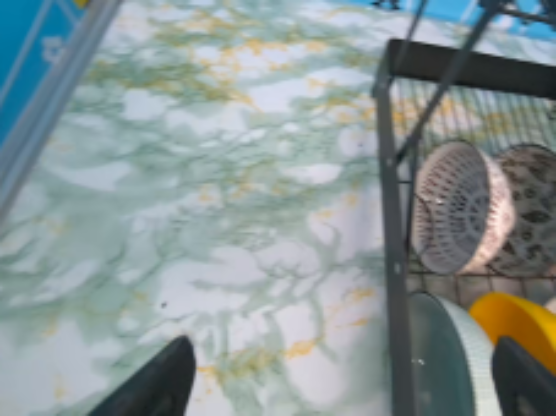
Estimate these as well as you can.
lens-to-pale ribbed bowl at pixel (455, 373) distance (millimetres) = 189
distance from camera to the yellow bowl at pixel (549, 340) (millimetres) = 174
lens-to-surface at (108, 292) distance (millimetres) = 300
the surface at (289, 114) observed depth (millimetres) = 373
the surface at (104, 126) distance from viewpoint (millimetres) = 366
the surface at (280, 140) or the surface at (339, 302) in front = surface at (339, 302)
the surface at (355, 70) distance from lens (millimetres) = 406
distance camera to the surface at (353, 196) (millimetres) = 330
